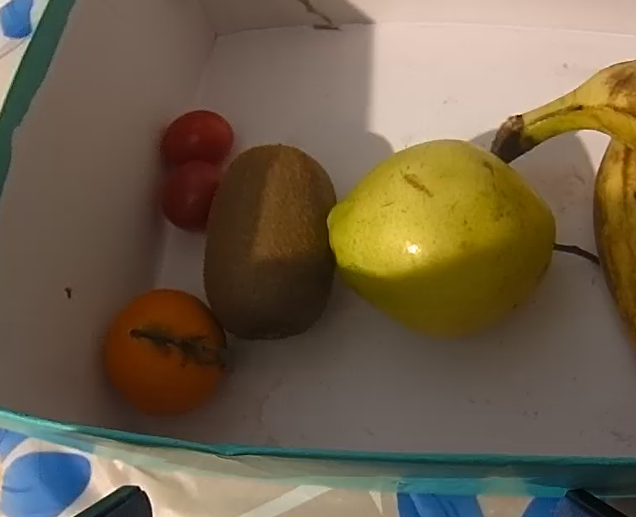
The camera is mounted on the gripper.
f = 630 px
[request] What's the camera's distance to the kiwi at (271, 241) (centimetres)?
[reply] 20.0 centimetres.
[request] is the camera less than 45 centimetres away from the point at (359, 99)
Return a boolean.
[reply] True
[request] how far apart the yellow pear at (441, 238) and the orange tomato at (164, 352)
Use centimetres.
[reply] 9.1 centimetres.
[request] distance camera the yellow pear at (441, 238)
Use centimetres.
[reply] 17.2 centimetres.
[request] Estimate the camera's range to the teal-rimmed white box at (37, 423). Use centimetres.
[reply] 12.0 centimetres.
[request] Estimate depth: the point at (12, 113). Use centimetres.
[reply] 15.8 centimetres.
